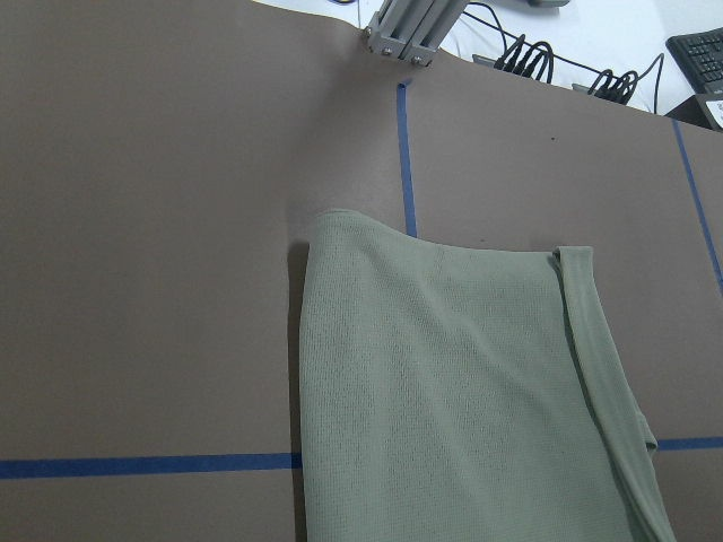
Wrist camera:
Distance from camera: which is greater, pixel (24, 457) or pixel (702, 484)? Reply in plain English.
=> Pixel (702, 484) is farther.
Give me the depth of pixel (3, 507). In cm, please. Round it. Reply in plain English.
=> Roughly 29 centimetres from the viewpoint.
Distance, pixel (702, 484) to pixel (3, 507) (cm)? Round it. Reply in plain English.
=> They're about 56 centimetres apart.
Find the depth of pixel (251, 197). In cm, please. Round it. Reply in plain English.
=> About 41 centimetres from the camera.
From the viewpoint of this shot, is pixel (263, 452) under 10 centimetres away?
=> no
Pixel (24, 457) to pixel (261, 497), how far (cm)? Round it. Reply in plain English.
=> Approximately 14 centimetres.
